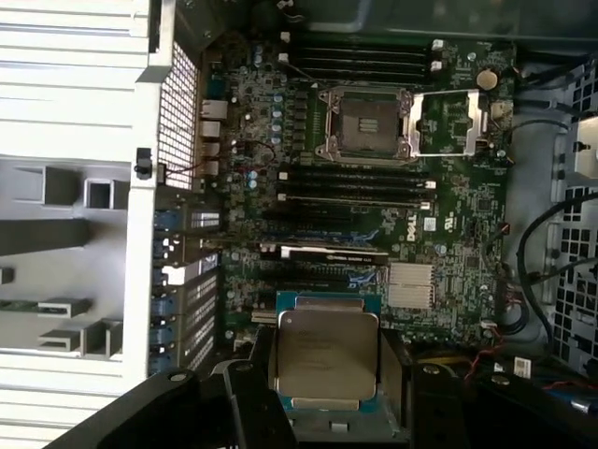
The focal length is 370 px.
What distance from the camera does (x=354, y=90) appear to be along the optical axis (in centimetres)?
36.8

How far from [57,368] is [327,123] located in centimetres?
40.6

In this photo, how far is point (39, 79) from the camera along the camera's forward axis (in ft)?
1.31

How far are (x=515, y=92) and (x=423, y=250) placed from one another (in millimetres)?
192

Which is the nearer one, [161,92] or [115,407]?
[115,407]

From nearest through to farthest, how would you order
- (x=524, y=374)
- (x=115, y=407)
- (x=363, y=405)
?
1. (x=115, y=407)
2. (x=363, y=405)
3. (x=524, y=374)

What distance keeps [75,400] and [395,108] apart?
477 mm

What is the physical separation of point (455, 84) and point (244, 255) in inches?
10.78

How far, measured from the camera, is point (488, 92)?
14.43 inches

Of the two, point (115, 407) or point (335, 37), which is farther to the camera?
point (335, 37)

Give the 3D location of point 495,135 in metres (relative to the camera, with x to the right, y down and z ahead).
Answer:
(0.197, -0.094, 0.369)

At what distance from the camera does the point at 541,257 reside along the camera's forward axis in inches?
15.33

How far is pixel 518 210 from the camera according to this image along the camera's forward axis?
386 mm

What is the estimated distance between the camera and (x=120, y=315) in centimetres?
40.3

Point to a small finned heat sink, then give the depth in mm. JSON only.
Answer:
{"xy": [411, 283], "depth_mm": 371}

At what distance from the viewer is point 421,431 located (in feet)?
0.26

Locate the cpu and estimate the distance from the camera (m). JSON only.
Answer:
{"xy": [324, 351], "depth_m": 0.158}

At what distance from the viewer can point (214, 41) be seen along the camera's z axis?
1.135 feet

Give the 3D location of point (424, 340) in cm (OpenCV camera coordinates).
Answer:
(12.8, 11.4, 37.7)
